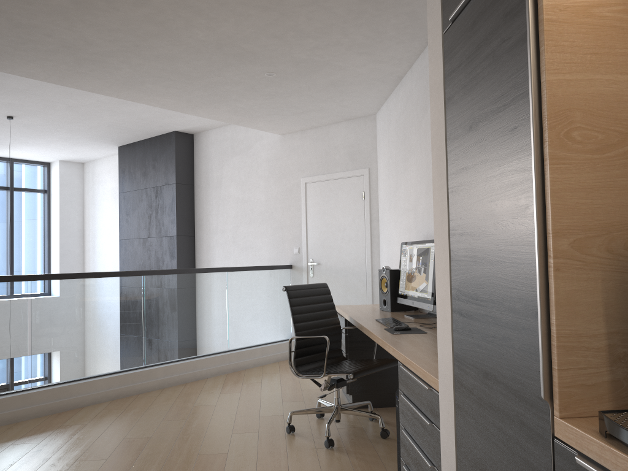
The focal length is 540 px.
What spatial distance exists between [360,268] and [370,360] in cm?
225

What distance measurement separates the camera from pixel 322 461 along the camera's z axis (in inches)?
124

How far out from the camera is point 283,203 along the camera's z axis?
6697 mm

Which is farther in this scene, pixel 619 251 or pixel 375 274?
pixel 375 274

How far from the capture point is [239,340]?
5.92 metres

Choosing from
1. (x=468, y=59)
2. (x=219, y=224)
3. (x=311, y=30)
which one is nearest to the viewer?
(x=468, y=59)

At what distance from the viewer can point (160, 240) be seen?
7811 mm

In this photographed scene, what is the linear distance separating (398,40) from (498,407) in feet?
10.0

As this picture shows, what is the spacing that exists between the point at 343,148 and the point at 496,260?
4.84 metres

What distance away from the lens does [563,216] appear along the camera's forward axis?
3.67ft

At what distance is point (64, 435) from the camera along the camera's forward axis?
375cm

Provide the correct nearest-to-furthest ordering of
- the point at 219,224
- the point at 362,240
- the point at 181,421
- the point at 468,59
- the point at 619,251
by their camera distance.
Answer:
the point at 619,251 < the point at 468,59 < the point at 181,421 < the point at 362,240 < the point at 219,224

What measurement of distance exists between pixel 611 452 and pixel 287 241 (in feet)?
18.9

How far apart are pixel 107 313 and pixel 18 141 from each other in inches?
186

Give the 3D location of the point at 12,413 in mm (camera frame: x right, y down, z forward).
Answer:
(-2242, 1325, 4046)

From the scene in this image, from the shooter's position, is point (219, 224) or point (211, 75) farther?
point (219, 224)

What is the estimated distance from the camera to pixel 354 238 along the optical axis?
5988 millimetres

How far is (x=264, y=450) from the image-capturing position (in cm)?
336

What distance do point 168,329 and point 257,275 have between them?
128 cm

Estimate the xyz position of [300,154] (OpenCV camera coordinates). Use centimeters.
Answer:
(-16, -97, 652)

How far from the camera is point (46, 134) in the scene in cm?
765

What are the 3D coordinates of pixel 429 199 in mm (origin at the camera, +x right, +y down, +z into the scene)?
(843, -262, 3965)

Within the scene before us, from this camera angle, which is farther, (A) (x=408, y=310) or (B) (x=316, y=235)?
(B) (x=316, y=235)
